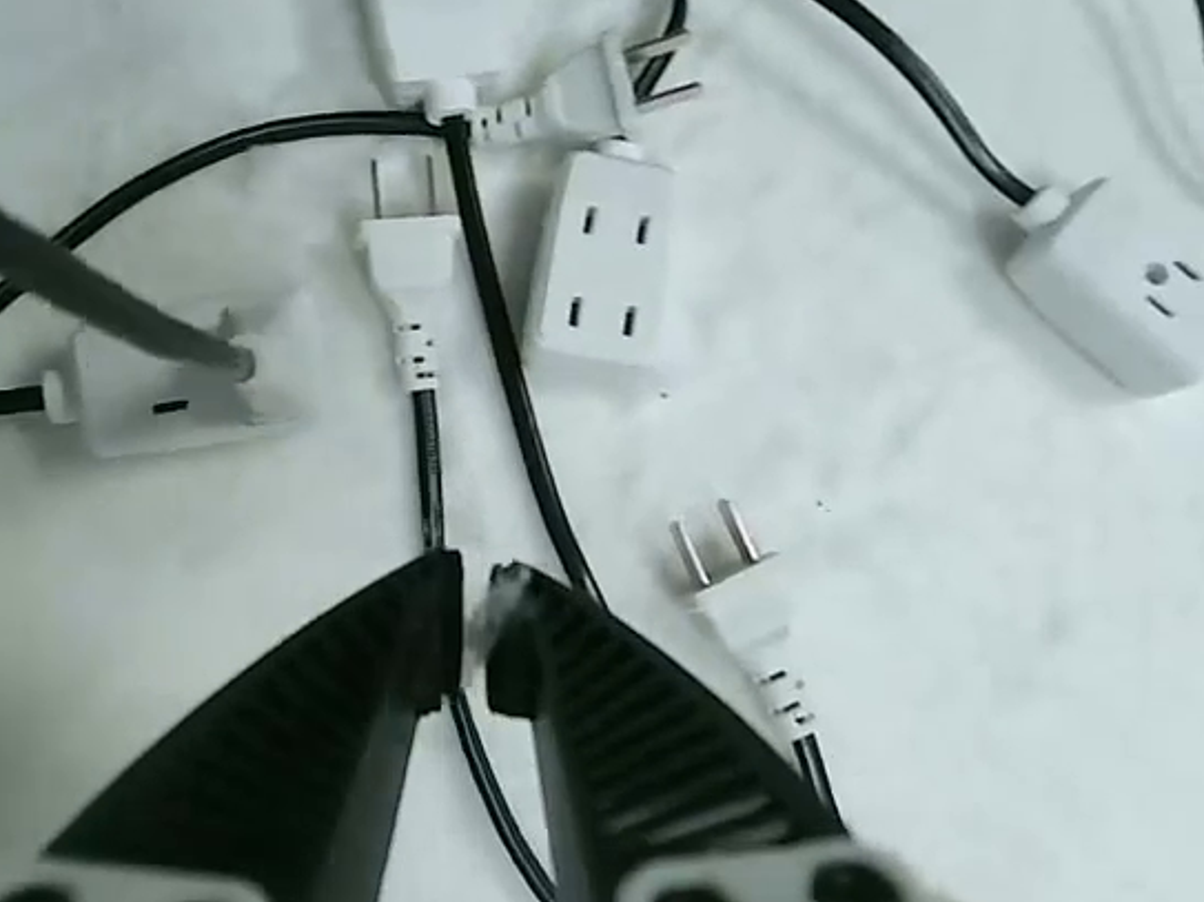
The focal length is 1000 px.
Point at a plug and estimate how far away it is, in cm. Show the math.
Position in the image: (584, 105)
Endpoints: (567, 62), (611, 137)
Size in the image = √((611 − 567)² + (137 − 62)²) = 87 px
Actual size ≈ 1.9 cm
Distance = focal length × actual size / size in the image = 1000 × 1.9 / 87 = 21.8 cm
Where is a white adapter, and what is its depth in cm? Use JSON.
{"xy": [1120, 293], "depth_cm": 23.0}
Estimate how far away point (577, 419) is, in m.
0.230
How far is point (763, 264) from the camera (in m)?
0.241
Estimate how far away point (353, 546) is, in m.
0.219
